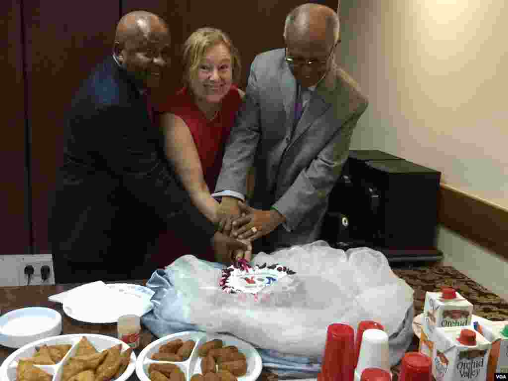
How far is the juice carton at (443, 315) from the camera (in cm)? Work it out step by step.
Endpoints: (430, 292), (430, 356)
Actual span: about 14.8 cm
Span in the image = 356 - 292 = 64 px
Focal length: about 500 px
Distance from the camera = focal length * actual span / span in the image = 500 * 14.8 / 64 = 115.6 cm
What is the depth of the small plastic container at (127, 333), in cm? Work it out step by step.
Endpoints: (131, 314), (131, 348)
Actual span: about 8.3 cm
Span in the image = 348 - 314 = 34 px
Distance from the camera = focal length * actual span / span in the image = 500 * 8.3 / 34 = 122.1 cm
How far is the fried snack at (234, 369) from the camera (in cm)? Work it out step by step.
Endpoints: (218, 369), (247, 366)
Actual span: about 6.5 cm
Span in the image = sqrt((247 - 218)^2 + (369 - 366)^2) = 29 px
Distance from the camera = focal length * actual span / span in the image = 500 * 6.5 / 29 = 112.1 cm
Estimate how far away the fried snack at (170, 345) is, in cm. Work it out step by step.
Endpoints: (158, 351), (182, 342)
Actual span: about 6.2 cm
Span in the image = sqrt((182 - 158)^2 + (351 - 342)^2) = 26 px
Distance from the camera = focal length * actual span / span in the image = 500 * 6.2 / 26 = 119.2 cm
